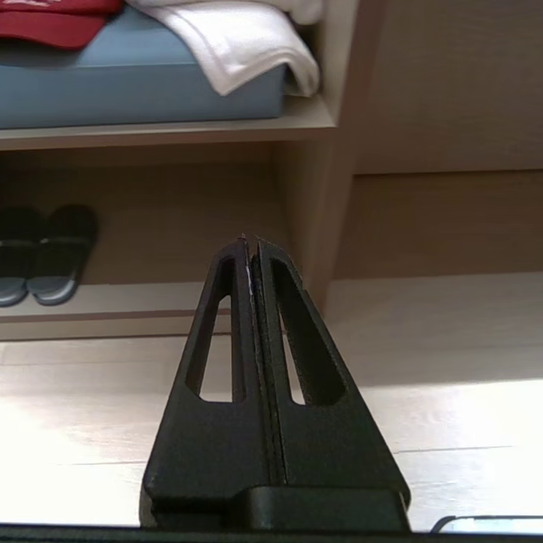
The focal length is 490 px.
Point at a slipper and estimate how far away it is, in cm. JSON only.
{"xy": [66, 246], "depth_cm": 99.0}
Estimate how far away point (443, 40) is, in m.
1.057
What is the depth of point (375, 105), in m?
1.153
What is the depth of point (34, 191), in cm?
116.8
